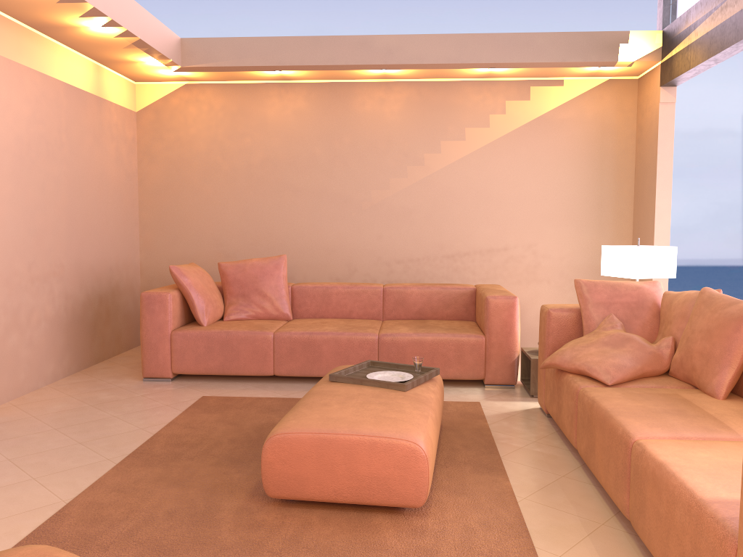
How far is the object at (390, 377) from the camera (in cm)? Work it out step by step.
Edge pixels: (366, 376), (413, 376)
Real span ≈ 23.9 cm
Apparent span = 413 − 366 = 47 px
Focal length ≈ 640 px
Depth = focal length × real span ÷ apparent span = 640 × 23.9 ÷ 47 = 325.4 cm
